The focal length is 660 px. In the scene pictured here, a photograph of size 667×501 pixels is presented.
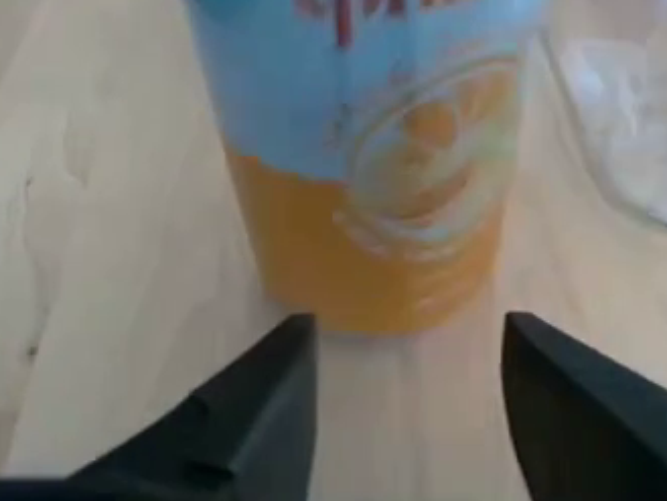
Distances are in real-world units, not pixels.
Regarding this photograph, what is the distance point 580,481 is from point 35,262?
0.561 ft

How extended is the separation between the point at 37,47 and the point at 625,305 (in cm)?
24.8

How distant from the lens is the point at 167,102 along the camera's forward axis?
0.798 ft

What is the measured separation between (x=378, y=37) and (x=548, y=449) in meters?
0.066

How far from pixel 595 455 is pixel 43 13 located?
0.992ft

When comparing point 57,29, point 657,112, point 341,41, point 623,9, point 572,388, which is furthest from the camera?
point 57,29

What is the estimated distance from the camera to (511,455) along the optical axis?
14.8 centimetres

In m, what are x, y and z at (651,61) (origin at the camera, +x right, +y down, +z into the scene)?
(0.113, -0.067, 0.228)

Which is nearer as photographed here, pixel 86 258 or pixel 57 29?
pixel 86 258

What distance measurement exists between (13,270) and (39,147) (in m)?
0.056

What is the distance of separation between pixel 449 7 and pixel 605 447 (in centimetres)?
6.7

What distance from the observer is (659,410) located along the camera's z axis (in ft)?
0.240

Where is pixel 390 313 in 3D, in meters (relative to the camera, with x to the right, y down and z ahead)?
(0.014, 0.015, 0.157)

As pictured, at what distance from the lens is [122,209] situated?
0.691ft

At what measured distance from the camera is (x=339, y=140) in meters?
0.117

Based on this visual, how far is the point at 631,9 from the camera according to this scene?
0.818 feet

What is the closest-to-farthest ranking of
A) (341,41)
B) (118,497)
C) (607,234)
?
(118,497) < (341,41) < (607,234)

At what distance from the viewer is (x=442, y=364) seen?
0.539 feet

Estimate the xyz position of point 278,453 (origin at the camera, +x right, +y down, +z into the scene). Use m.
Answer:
(-0.006, 0.022, 0.073)

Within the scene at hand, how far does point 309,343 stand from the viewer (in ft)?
0.310

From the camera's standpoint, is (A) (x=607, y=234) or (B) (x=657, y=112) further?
(B) (x=657, y=112)

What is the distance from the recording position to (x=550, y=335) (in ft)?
0.321

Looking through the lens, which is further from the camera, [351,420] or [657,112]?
[657,112]
